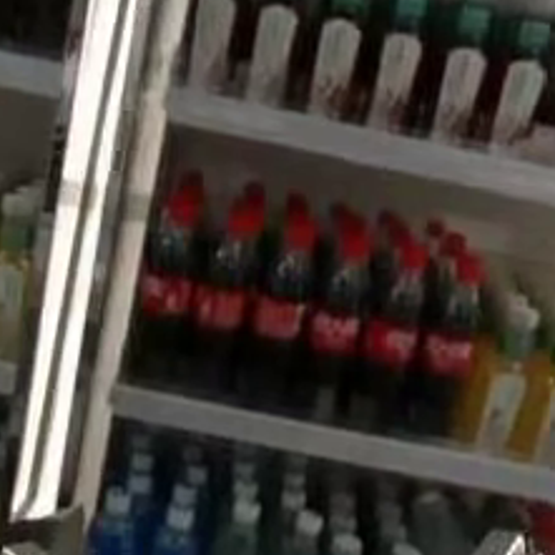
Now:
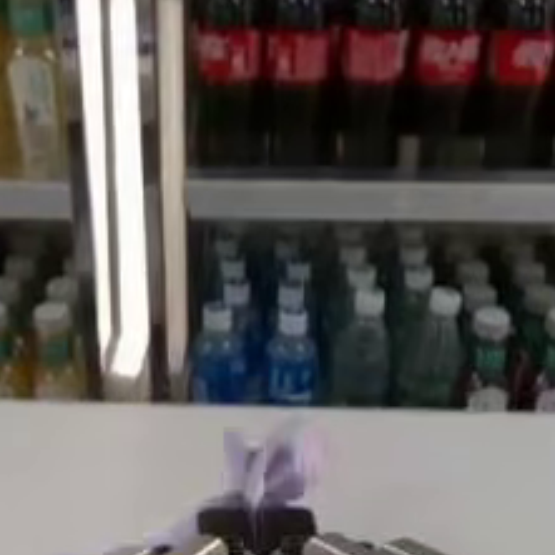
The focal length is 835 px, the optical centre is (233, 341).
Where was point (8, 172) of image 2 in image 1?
out of view
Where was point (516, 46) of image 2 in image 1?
[387, 331]
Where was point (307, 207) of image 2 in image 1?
[206, 423]
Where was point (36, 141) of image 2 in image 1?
out of view
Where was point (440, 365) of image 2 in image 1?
out of view
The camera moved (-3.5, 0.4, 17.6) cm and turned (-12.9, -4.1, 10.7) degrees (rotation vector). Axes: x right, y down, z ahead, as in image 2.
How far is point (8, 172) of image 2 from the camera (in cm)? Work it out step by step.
Match in image 1: out of view, so can't triangulate
Depth by eye ≈ 85.2 cm
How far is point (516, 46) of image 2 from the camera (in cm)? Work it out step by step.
Match in image 1: (387, 331)
Lens distortion: small
Corrected for the turn = (387, 331) rotated by (12.9, 4.1, -10.7) degrees = (433, 102)
Disparity in x = 433 - 516 = -83 px
Pixels from centre = 433 - 233 = 200 px
Depth = (focal length * move right - pixels from centre * move ahead) / disparity = (835 * (-3.5) - 200 * 17.6) / (-83) = (-2922.5 - 3520) / (-83) = -6442.5 / (-83) = 77.6 cm
